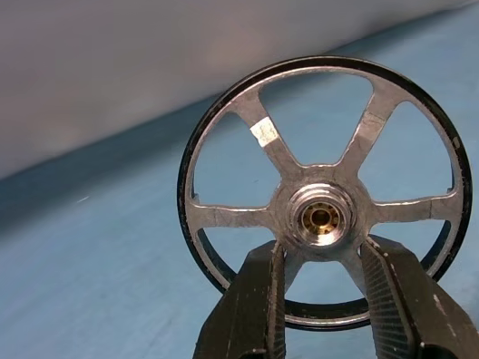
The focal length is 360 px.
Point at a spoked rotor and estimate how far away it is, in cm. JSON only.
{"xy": [320, 212], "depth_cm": 9.8}
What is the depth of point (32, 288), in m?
0.316
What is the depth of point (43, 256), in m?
0.344
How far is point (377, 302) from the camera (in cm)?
8.0
